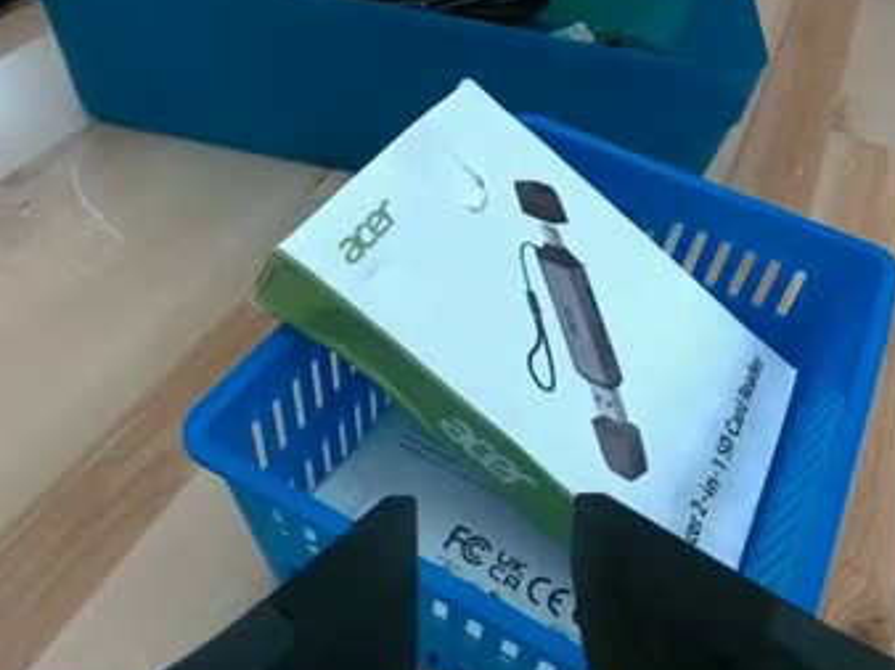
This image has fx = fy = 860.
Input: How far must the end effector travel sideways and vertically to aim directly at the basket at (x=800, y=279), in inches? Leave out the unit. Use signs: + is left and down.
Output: -3.5, -0.1
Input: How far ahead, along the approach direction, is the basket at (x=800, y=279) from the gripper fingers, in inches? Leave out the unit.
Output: 5.1
